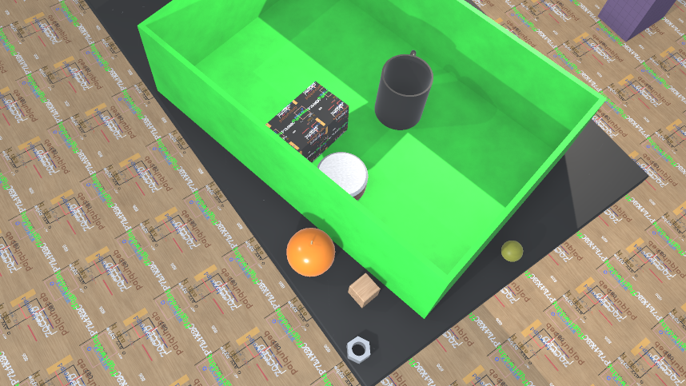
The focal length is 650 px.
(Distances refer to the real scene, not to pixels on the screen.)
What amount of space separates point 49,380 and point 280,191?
0.858 metres

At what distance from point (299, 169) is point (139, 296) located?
863 millimetres

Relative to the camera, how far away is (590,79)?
79.17 inches

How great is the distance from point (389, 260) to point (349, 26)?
512 millimetres

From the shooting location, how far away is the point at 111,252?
165.5 cm

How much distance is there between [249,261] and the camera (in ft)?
5.485

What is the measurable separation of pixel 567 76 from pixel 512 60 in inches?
3.79

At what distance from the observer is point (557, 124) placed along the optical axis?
1090 mm

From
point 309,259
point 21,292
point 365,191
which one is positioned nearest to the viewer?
point 309,259

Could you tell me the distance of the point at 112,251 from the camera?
1.657m

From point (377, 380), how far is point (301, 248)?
0.221 meters

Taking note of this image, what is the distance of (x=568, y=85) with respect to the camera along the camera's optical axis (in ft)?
3.324

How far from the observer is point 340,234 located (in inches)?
39.18

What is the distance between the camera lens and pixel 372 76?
1182mm

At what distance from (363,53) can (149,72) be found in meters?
0.386

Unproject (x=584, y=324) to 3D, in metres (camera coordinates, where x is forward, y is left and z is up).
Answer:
(1.663, -0.617, -0.336)

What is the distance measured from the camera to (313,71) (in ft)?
3.860

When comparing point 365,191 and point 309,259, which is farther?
point 365,191

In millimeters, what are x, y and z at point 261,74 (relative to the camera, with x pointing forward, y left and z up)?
(1165, 145, 212)

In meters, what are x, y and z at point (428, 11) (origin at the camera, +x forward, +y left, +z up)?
(1.121, -0.146, 0.312)

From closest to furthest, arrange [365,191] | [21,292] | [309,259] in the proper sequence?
1. [309,259]
2. [365,191]
3. [21,292]
